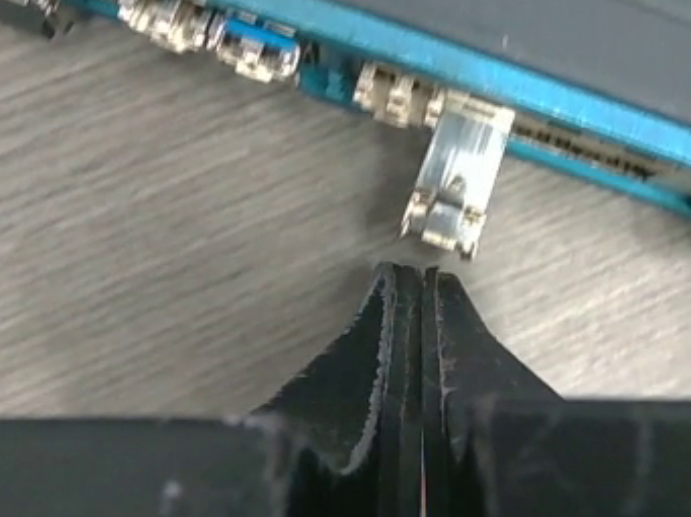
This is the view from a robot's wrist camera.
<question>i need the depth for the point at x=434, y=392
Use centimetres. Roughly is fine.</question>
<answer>The point at x=434, y=392 sits about 9 cm away.</answer>
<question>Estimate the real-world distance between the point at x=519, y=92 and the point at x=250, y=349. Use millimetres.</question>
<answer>The distance is about 71 mm.</answer>
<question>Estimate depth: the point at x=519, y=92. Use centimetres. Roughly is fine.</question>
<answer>Its depth is about 11 cm.</answer>
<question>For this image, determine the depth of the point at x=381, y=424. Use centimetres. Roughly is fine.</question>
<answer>The point at x=381, y=424 sits about 8 cm away.</answer>
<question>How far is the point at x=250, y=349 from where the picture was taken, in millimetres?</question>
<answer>153 mm.</answer>
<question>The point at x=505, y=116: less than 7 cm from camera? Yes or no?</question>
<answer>no</answer>
